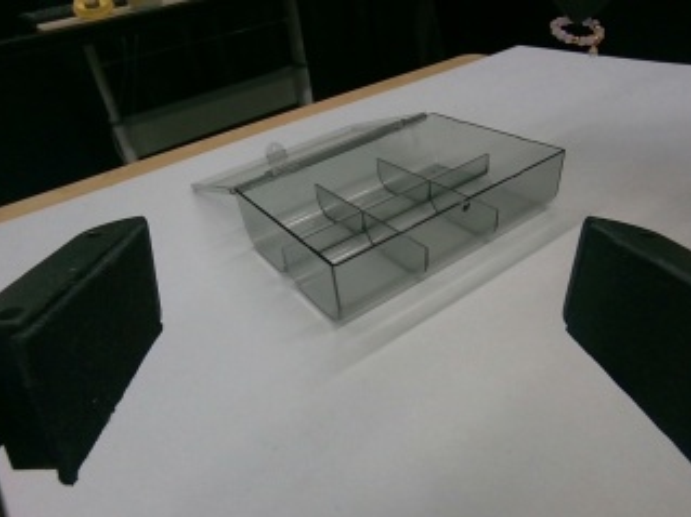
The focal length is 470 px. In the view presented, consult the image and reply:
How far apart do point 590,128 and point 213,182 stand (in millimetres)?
354

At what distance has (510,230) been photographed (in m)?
0.320

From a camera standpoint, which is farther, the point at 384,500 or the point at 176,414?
the point at 176,414

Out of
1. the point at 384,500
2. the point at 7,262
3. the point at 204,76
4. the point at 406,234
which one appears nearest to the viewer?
the point at 384,500

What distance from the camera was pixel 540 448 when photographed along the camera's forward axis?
192 millimetres

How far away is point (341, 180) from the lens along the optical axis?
0.368 metres

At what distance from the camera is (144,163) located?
0.556 meters

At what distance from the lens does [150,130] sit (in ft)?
5.378

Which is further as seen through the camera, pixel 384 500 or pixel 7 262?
pixel 7 262

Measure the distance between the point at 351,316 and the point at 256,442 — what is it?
89mm

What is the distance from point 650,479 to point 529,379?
58 millimetres

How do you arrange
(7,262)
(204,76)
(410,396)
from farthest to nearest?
(204,76) → (7,262) → (410,396)

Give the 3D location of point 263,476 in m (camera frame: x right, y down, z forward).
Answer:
(-0.035, 0.092, 0.195)

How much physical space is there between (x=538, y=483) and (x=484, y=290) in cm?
11.6

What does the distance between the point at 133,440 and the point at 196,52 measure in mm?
1792

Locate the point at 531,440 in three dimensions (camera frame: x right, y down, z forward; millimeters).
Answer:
(77, 75, 195)

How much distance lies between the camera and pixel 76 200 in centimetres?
45.1

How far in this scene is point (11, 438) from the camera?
0.061m

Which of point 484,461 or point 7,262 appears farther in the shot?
point 7,262

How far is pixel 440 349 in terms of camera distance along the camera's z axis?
242mm

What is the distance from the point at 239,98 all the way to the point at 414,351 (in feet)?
5.365

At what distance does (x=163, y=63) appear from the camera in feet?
5.578

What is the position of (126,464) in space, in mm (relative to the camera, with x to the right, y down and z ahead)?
(-99, 93, 207)
